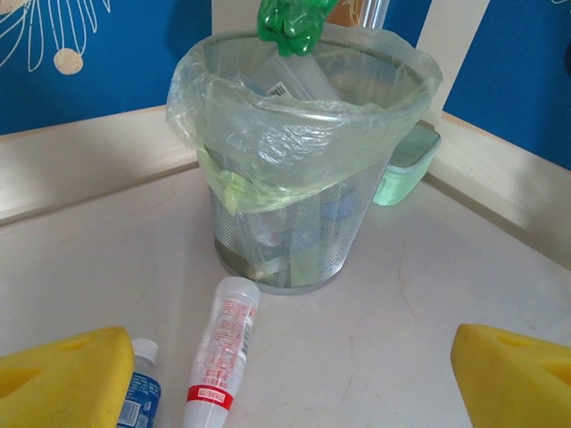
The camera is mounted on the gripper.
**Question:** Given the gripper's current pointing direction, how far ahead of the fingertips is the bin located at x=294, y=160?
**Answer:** 235 mm

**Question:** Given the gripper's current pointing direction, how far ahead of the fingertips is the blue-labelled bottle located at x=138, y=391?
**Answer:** 147 mm

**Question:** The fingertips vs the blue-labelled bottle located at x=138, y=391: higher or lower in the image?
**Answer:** Higher

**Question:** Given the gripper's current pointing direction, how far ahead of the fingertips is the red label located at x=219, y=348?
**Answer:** 199 mm

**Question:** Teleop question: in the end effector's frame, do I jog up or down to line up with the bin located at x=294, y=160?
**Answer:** Down

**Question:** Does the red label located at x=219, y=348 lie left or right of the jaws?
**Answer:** Left

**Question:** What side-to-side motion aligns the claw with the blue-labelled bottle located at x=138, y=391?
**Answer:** Left by 138 mm

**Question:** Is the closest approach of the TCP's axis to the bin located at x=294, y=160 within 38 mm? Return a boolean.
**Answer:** True

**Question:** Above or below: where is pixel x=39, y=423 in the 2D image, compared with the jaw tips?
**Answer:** Below

